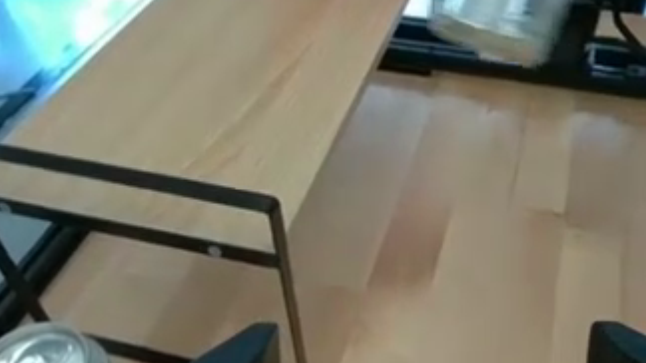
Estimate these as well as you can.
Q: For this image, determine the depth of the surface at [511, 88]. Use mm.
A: 671 mm
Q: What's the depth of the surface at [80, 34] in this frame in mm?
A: 2629 mm
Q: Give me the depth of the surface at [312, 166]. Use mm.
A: 375 mm
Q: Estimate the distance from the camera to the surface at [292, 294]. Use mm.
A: 350 mm
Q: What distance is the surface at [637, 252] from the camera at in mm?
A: 496 mm
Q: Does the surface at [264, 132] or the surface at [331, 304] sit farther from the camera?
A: The surface at [331, 304]
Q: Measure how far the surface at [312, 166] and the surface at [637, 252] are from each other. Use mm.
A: 291 mm
